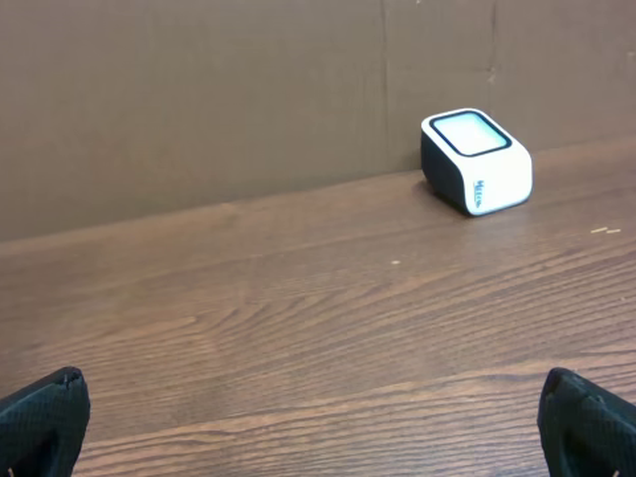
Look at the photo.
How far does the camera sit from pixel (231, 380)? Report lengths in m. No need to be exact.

0.33 m.

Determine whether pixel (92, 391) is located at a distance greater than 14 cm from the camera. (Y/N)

Y.

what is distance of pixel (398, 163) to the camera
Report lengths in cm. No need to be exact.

64 cm.

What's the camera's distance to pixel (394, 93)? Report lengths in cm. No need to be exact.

59 cm.

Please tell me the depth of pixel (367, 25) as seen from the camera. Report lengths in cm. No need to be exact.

54 cm.

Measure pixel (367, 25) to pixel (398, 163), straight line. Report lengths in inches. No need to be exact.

8 in.

